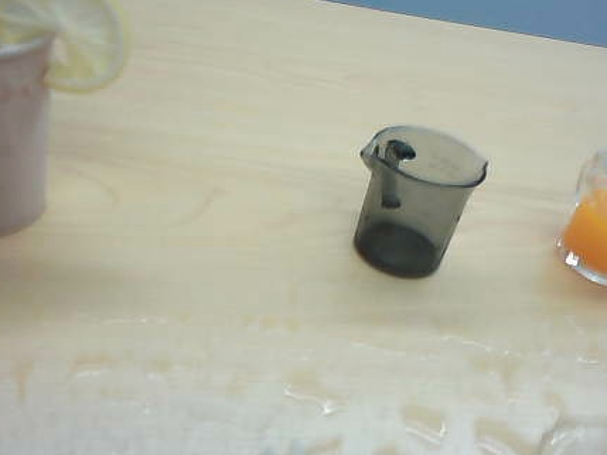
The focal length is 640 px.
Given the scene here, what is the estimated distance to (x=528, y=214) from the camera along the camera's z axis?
1.344ft

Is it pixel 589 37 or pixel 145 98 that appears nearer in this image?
pixel 145 98

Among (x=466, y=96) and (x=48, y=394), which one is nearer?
(x=48, y=394)

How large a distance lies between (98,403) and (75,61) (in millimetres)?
137

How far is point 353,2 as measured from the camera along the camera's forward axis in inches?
27.31

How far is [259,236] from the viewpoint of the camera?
1.110 ft

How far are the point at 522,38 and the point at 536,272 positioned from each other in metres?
0.444

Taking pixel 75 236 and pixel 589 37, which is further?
pixel 589 37

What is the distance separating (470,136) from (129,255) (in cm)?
28.7

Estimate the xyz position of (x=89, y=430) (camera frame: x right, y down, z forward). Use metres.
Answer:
(-0.075, 0.072, 0.231)

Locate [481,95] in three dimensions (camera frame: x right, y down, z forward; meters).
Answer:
(0.156, -0.116, 0.559)

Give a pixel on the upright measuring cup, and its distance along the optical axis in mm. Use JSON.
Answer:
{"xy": [415, 201], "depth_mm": 304}

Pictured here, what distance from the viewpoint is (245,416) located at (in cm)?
24.7

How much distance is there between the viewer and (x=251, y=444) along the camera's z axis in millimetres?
237

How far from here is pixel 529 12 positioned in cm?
71.9

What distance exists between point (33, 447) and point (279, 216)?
17.4 cm

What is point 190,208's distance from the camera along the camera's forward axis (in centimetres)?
34.7

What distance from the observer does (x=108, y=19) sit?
268 millimetres
